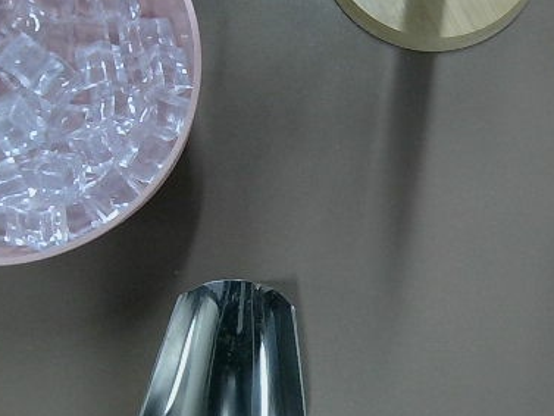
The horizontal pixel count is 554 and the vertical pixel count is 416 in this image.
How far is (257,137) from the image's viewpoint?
1.433 feet

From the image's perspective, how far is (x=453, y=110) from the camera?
0.434 m

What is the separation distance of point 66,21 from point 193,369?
0.698 feet

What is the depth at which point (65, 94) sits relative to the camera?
1.292 feet

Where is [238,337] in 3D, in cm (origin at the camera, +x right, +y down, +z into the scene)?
(-2.2, 7.7, 40.3)

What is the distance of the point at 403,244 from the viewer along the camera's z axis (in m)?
0.426

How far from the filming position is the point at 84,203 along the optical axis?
367mm

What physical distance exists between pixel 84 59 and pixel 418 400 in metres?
0.284

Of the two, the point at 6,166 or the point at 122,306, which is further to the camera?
the point at 122,306

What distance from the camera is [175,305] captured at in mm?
402

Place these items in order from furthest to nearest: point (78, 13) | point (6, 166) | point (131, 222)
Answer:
1. point (131, 222)
2. point (78, 13)
3. point (6, 166)

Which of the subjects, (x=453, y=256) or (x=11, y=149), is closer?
(x=11, y=149)

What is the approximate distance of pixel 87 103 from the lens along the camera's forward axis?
392 mm

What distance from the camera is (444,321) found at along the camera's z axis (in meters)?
0.419

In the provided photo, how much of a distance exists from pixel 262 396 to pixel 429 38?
24.4 centimetres

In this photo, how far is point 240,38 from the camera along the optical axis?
1.456 ft

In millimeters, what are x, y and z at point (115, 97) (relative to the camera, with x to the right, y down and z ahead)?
(-90, -62, 392)

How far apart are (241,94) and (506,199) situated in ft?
0.598

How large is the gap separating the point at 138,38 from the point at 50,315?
0.176m

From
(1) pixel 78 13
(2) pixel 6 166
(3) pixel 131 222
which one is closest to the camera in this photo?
(2) pixel 6 166

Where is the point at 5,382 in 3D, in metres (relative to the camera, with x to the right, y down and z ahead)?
(-0.165, 0.107, 0.426)

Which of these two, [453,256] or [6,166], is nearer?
[6,166]

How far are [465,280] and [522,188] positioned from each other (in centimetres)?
7.0
